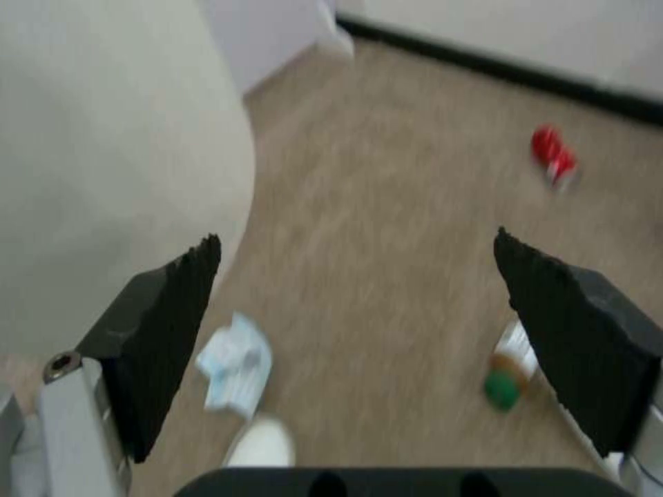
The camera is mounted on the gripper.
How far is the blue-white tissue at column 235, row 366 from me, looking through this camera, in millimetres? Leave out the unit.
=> 508
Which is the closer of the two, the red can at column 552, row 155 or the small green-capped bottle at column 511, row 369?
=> small green-capped bottle
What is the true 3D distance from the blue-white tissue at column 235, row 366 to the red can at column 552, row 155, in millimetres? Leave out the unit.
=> 715
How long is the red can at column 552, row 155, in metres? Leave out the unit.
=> 0.120
